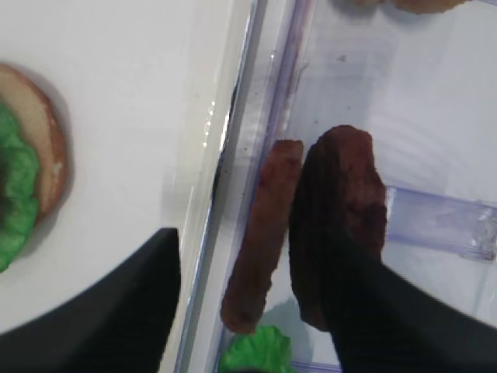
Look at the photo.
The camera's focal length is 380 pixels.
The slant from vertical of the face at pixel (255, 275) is 79 deg.
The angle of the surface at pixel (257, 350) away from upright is 52 deg.
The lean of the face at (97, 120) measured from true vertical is 90 deg.
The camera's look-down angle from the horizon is 76 deg.
